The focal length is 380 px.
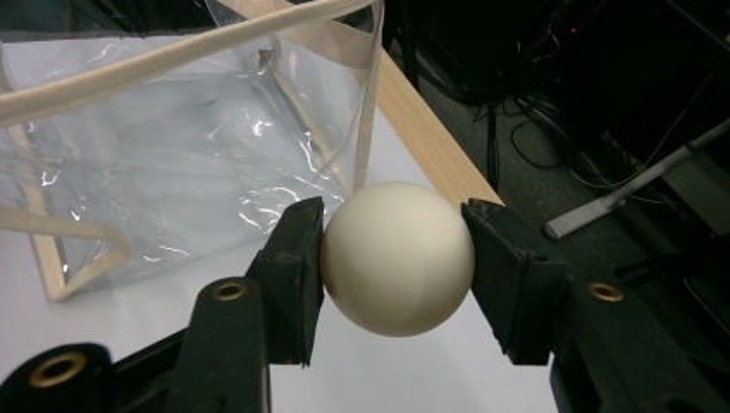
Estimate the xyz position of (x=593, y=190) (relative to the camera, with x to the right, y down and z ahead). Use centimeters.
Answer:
(91.5, -6.3, 149.0)

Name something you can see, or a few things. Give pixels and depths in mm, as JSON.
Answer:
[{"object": "cream ball", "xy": [396, 258], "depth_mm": 80}]

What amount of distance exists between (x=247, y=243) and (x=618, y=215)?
156.5cm

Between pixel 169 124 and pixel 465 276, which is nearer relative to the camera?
pixel 465 276

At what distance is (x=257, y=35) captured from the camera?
0.553 ft

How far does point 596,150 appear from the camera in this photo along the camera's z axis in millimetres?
1582

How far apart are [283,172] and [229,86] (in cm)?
12.5

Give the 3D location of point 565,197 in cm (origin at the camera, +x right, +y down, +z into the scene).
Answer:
(76.8, -3.4, 142.4)

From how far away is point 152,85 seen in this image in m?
0.375

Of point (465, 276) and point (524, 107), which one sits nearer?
point (465, 276)

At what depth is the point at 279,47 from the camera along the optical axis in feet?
1.299

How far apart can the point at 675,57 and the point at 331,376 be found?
1378 millimetres

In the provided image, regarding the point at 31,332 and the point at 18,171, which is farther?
the point at 18,171

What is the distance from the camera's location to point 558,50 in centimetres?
158.7

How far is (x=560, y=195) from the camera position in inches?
56.05

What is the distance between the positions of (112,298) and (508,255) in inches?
11.22

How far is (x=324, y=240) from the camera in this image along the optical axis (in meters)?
0.092

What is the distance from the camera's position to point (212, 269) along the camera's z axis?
11.57 inches
